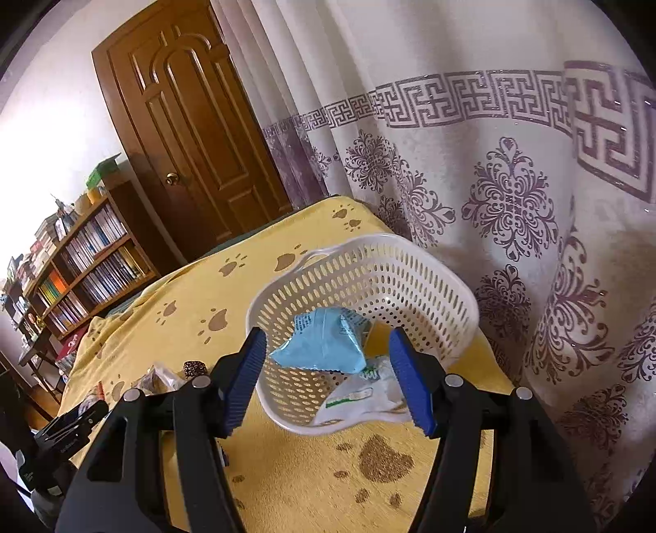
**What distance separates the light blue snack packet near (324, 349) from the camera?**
172 mm

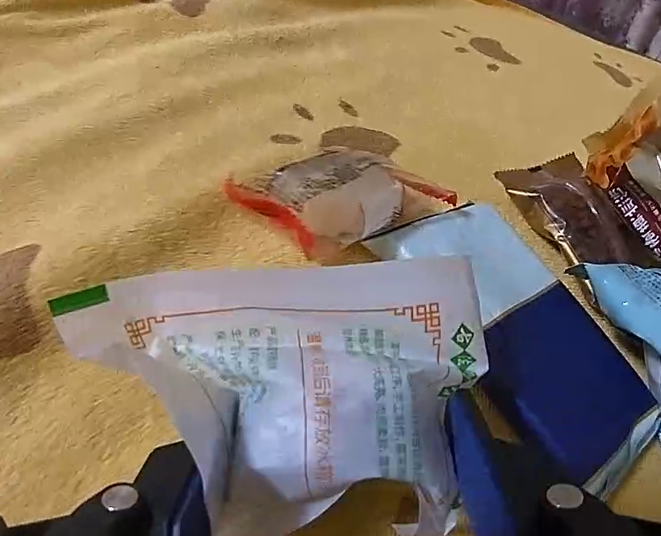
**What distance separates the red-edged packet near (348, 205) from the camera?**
156 mm

